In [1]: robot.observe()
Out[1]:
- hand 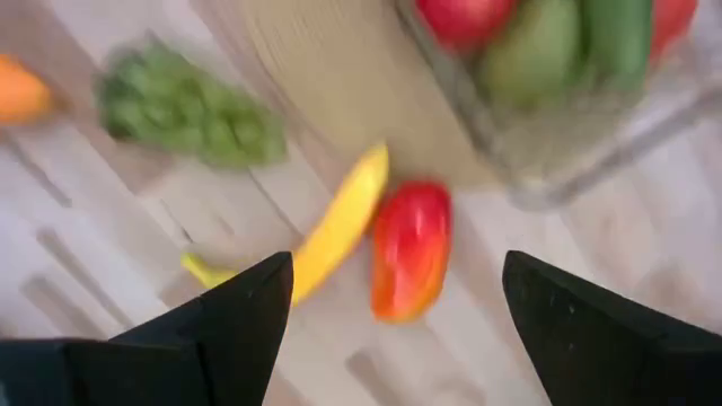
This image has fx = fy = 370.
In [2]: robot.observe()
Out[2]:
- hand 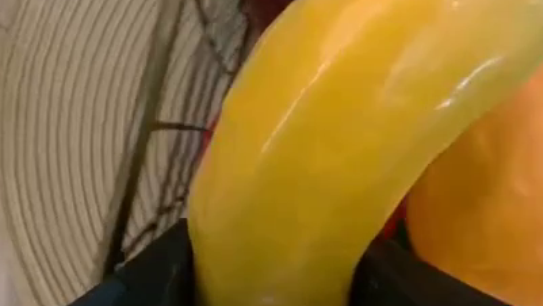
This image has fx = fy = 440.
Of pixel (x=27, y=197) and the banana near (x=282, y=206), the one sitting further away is pixel (x=27, y=197).
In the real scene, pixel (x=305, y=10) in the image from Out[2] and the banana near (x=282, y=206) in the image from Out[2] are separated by 35mm, point to point.
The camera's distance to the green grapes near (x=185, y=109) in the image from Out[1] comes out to 270mm.
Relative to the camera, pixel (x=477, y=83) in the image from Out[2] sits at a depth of 77mm.
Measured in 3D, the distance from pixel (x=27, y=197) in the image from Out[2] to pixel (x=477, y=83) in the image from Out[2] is 189mm.
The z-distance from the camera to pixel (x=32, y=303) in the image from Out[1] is 326mm.
